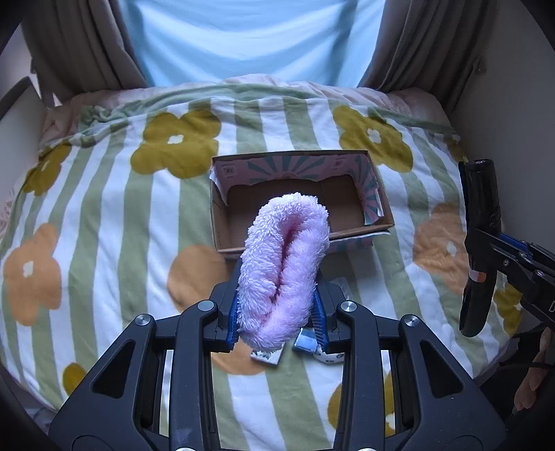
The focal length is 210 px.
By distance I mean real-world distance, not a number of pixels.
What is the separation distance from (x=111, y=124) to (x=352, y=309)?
0.688 m

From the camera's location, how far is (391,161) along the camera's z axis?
1.678ft

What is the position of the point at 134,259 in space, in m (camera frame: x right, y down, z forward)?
(-0.263, 0.081, 0.325)

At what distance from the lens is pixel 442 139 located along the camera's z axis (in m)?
0.641

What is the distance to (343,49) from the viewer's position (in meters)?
0.710

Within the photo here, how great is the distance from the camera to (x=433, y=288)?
362 millimetres

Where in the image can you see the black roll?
[482,196]

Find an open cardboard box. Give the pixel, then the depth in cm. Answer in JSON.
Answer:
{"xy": [336, 199], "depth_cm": 43.2}

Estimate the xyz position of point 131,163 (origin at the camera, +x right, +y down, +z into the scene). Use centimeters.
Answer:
(-33.5, -11.8, 40.0)

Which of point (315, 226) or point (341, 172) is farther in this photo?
point (341, 172)

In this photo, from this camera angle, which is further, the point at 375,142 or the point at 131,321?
the point at 375,142

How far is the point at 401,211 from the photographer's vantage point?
0.449m

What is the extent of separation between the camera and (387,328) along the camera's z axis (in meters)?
0.066

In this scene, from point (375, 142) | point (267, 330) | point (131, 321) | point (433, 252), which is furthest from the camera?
point (375, 142)

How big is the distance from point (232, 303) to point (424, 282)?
45.8 cm

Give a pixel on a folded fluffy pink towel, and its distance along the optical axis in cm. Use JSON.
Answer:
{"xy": [286, 264], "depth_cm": 9.1}

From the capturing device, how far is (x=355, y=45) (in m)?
0.660

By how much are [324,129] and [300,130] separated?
2.71 inches

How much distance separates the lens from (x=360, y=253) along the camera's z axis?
397 millimetres

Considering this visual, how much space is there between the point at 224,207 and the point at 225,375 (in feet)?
0.962
